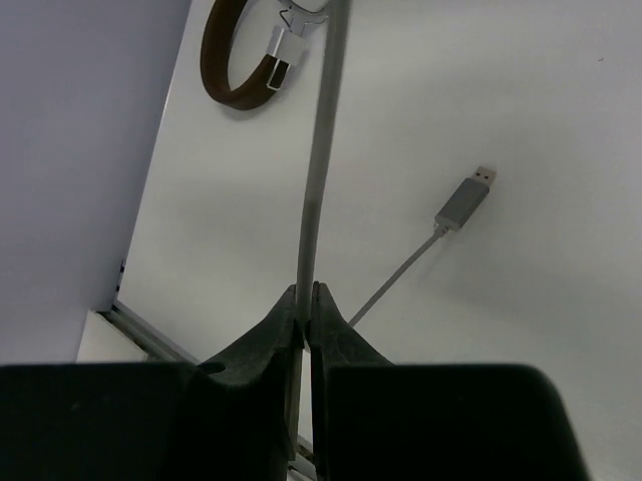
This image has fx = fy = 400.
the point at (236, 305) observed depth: 39.1 cm
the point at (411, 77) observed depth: 30.0 cm
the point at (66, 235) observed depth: 54.6 cm
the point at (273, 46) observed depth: 34.7 cm
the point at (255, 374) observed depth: 6.9 cm
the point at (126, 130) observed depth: 57.2 cm
